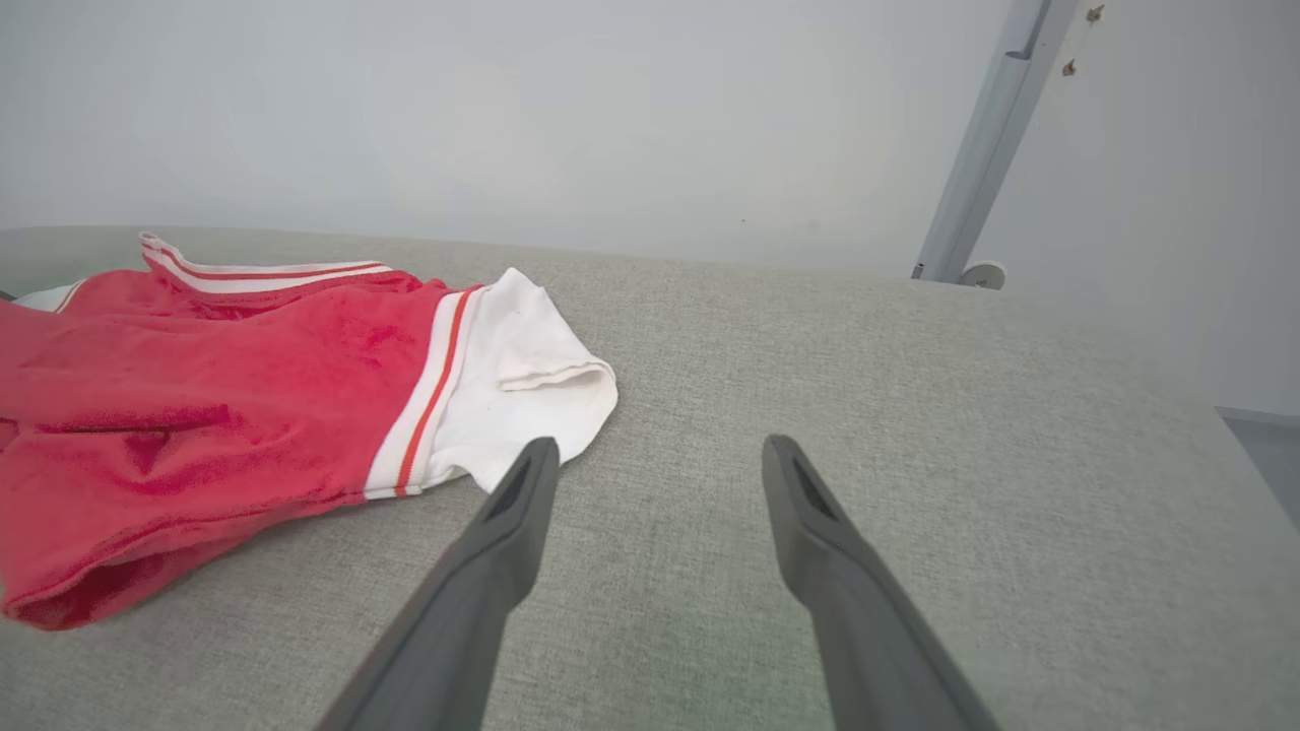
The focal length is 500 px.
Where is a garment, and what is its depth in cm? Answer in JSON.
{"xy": [237, 397], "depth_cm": 19.9}
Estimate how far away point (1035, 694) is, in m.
0.158
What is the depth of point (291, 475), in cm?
18.8
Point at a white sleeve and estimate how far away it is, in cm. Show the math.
Position in the image: (534, 392)
Edges: (460, 374), (604, 421)
Size in pixels = sqrt((604 - 460)^2 + (421 - 374)^2) = 151 px
Real size: about 7.4 cm
Distance = focal length * real size / size in pixels = 500 * 7.4 / 151 = 24.5 cm
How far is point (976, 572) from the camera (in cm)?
18.6
